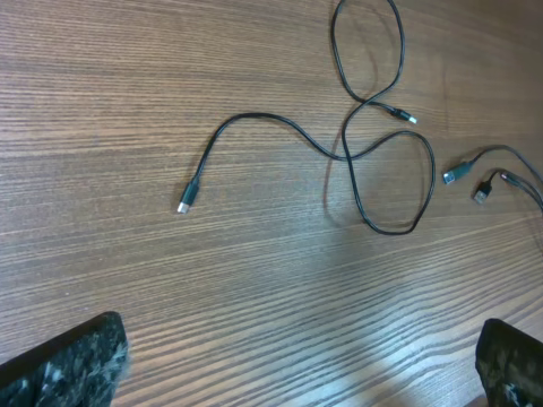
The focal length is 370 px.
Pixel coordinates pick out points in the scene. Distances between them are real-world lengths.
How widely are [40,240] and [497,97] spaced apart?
538mm

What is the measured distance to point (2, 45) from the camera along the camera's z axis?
0.238m

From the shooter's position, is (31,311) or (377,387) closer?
(31,311)

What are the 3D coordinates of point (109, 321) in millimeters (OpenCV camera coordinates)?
(-39, 28, 91)

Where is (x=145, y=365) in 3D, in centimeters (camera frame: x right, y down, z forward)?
(-8.8, 11.4, 26.5)

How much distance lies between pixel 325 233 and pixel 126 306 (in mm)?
174

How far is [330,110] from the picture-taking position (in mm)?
347

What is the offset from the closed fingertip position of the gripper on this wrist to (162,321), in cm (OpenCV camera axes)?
(-8.6, 5.1, 17.7)

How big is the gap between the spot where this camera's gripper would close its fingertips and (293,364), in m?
0.247

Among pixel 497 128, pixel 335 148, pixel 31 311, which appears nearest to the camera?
pixel 31 311

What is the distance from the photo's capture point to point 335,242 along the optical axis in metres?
0.343

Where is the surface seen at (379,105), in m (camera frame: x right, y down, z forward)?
(0.114, -0.103, 0.375)

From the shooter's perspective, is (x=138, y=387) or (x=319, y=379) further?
(x=319, y=379)

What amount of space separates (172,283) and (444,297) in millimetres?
308

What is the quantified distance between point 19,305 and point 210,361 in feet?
0.431

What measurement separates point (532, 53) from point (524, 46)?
0.023 m

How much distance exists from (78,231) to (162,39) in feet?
0.494

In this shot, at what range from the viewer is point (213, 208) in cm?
29.2

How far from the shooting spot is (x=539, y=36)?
0.536m

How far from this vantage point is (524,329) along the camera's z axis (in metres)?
0.485

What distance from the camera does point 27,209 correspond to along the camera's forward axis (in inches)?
9.44

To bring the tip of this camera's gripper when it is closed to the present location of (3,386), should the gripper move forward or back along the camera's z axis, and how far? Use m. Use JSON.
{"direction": "back", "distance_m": 0.032}

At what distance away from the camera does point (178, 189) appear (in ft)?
0.922

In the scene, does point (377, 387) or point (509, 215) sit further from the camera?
point (509, 215)

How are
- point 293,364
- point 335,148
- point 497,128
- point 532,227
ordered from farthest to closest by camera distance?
point 532,227, point 497,128, point 335,148, point 293,364

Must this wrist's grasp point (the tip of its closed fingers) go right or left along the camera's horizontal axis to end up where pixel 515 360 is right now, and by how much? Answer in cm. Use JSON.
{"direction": "right", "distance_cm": 4.5}

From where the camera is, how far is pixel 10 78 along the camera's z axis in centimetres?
23.9
